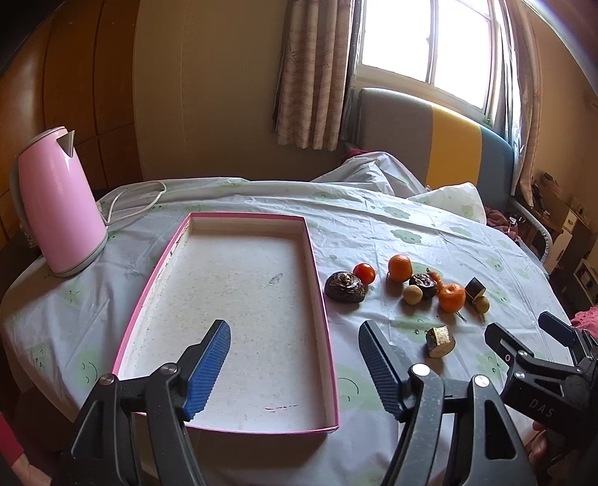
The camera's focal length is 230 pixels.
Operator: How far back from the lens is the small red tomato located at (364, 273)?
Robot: 28.2 cm
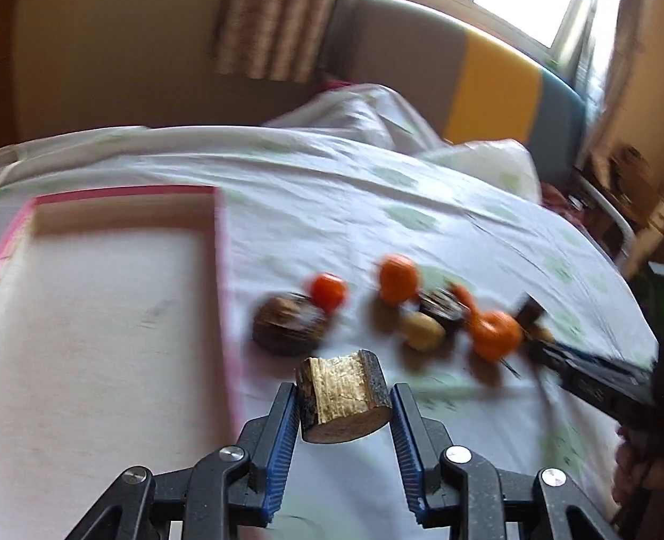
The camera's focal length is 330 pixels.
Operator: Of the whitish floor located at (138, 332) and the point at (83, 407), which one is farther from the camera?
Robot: The whitish floor located at (138, 332)
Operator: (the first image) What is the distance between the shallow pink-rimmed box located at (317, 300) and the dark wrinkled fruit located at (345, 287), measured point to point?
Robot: 4.0 cm
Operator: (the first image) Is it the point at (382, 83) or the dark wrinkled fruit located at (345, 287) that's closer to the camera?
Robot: The dark wrinkled fruit located at (345, 287)
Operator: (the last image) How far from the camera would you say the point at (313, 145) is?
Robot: 41.7 cm
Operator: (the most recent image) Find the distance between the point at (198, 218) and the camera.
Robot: 25.8 cm
